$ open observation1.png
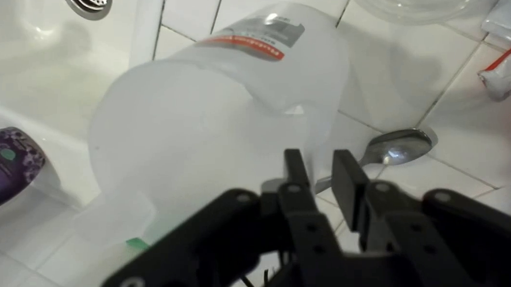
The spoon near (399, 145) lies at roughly 333 mm from the camera.
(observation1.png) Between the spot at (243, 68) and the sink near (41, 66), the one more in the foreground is the spot at (243, 68).
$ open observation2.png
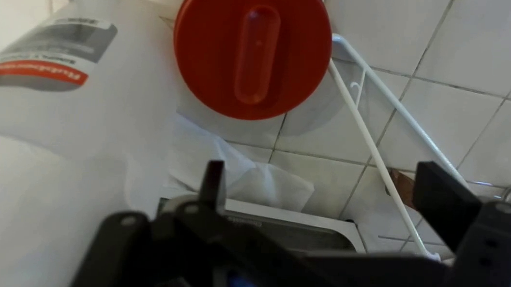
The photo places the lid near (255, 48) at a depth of 254 mm.
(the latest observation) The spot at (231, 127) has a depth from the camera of 369 mm.
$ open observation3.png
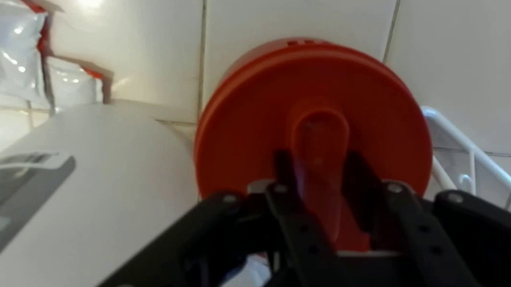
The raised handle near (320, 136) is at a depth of 164 mm.
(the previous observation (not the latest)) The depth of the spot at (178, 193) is 373 mm.
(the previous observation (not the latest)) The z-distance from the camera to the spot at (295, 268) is 82 mm.
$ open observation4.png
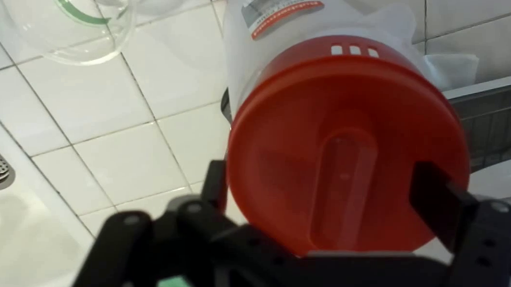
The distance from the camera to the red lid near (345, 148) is 146 mm.
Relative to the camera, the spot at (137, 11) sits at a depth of 361 mm.
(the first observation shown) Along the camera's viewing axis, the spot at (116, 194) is 221 mm out.
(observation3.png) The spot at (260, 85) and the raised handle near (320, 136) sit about 37 mm from each other.
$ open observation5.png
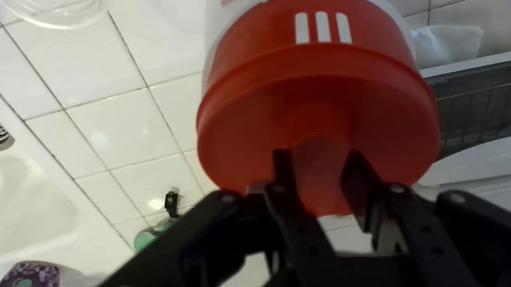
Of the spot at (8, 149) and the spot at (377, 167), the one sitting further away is the spot at (8, 149).
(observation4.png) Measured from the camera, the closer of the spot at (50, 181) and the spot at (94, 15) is the spot at (94, 15).
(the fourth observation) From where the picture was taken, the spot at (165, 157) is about 469 mm away.
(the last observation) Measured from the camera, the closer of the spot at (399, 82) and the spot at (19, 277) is the spot at (399, 82).
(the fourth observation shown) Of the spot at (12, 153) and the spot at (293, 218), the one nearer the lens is the spot at (293, 218).
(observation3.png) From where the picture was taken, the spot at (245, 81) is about 160 mm away.
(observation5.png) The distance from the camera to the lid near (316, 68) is 152 mm.
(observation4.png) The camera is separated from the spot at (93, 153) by 454 mm.
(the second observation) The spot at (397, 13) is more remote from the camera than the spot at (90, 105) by 159 mm.
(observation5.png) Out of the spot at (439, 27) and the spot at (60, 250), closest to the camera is the spot at (439, 27).
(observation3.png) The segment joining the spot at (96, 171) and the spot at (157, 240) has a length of 70 mm.
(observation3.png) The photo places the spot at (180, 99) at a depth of 229 mm.
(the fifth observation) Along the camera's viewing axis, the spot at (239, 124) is 169 mm out.
